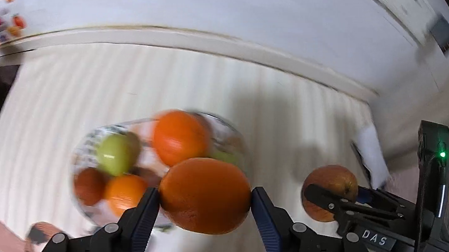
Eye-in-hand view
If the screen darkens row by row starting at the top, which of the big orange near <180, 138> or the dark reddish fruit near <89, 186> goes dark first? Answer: the big orange
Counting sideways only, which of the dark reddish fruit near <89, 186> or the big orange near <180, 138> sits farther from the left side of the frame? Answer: the big orange
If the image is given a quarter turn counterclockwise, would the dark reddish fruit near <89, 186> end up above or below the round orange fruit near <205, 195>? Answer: below
